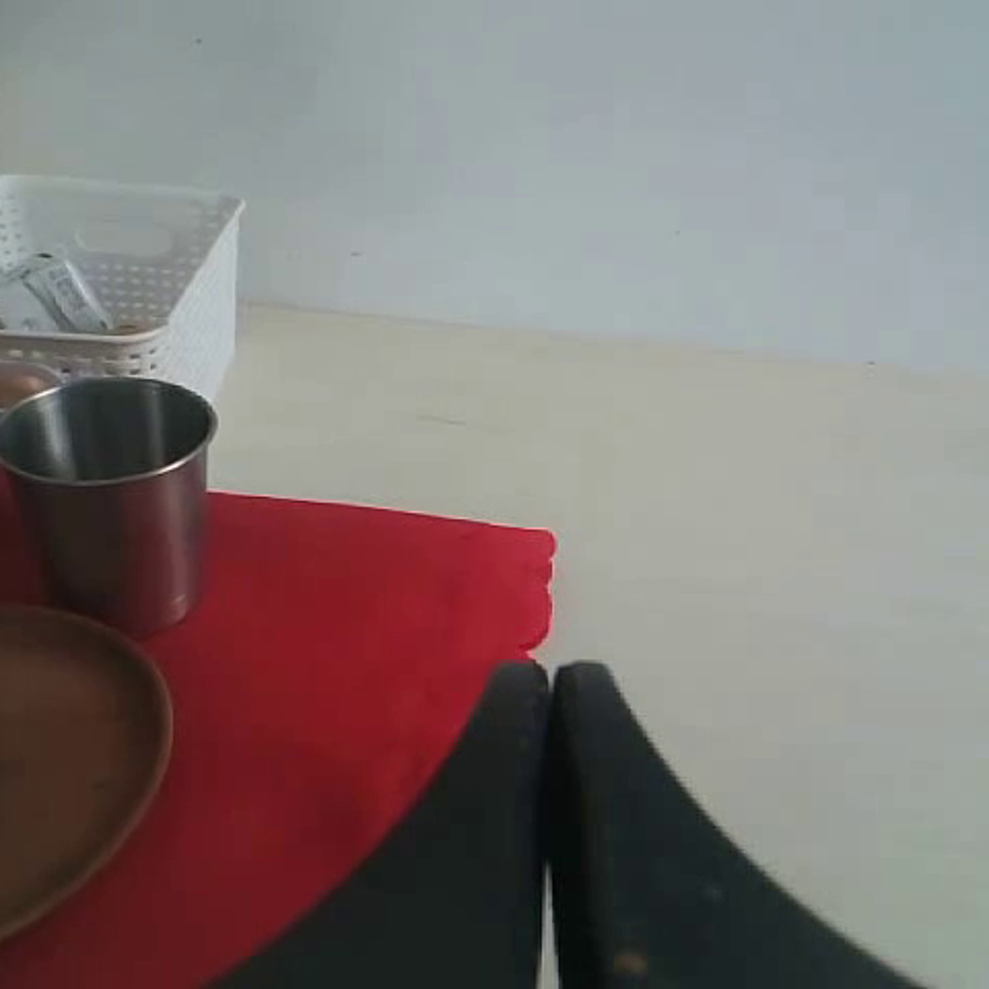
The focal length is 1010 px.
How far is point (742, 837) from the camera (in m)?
0.350
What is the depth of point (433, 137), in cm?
63.5
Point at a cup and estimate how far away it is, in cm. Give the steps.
Pixel: (101, 454)
Endpoints: (86, 614), (107, 380)
Apparent size = √((107 - 86)² + (614 - 380)²) = 235 px
Physical size ≈ 9.2 cm
Distance from the camera = focal length · physical size / apparent size = 1010 · 9.2 / 235 = 39.5 cm
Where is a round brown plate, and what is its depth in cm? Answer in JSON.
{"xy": [27, 711], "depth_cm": 34.9}
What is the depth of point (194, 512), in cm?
38.5
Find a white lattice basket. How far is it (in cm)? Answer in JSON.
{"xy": [151, 248], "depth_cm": 62.0}
